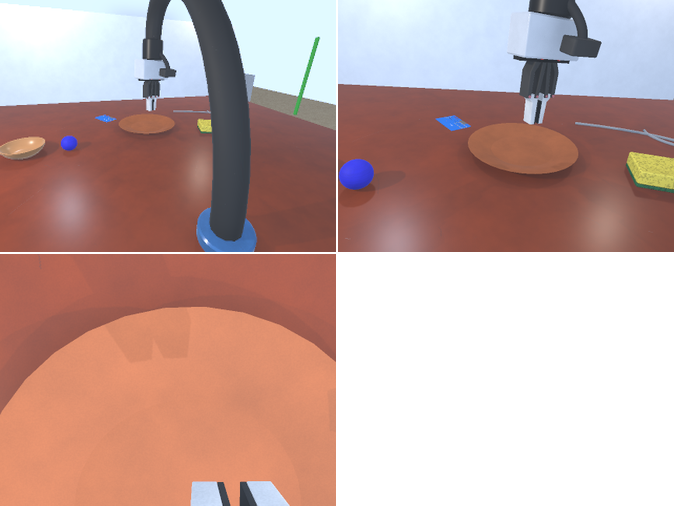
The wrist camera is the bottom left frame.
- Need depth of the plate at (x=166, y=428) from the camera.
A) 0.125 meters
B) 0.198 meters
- B
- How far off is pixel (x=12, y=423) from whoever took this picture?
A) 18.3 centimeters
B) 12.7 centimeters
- A
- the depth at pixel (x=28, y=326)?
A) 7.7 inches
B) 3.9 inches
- A
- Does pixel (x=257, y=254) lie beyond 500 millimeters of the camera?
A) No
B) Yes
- A
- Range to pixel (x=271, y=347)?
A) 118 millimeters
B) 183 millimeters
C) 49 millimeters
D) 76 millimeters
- B
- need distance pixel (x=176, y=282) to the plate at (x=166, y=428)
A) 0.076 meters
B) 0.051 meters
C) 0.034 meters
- A
